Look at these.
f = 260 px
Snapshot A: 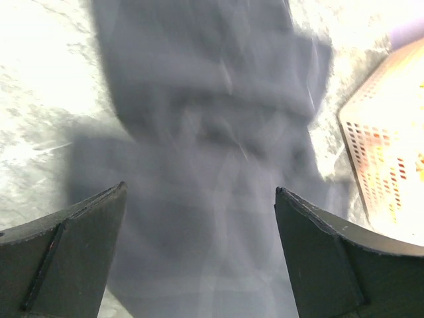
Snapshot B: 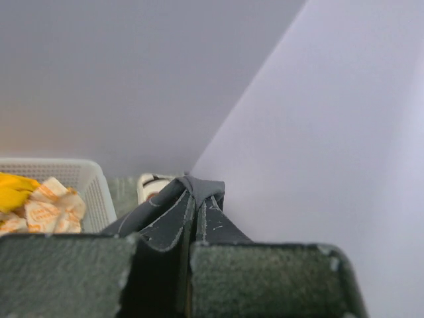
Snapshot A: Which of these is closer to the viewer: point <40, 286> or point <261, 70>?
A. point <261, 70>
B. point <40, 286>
B
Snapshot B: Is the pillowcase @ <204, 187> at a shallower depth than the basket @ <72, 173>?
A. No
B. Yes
B
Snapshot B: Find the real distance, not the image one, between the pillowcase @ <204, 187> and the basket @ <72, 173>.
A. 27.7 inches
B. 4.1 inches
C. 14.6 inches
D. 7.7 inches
A
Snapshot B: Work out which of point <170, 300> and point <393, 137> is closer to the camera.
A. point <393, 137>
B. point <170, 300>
B
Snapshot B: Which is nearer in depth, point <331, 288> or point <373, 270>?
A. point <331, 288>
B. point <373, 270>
A
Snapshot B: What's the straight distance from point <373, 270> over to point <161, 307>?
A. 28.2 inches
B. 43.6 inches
A
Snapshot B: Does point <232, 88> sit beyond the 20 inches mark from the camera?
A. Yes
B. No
A
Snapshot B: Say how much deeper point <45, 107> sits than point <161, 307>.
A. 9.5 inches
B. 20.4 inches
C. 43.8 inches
B
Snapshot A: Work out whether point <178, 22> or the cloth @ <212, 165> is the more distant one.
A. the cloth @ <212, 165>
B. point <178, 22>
A
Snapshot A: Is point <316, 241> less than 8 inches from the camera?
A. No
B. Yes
B
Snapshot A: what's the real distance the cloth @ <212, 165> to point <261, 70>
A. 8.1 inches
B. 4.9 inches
B
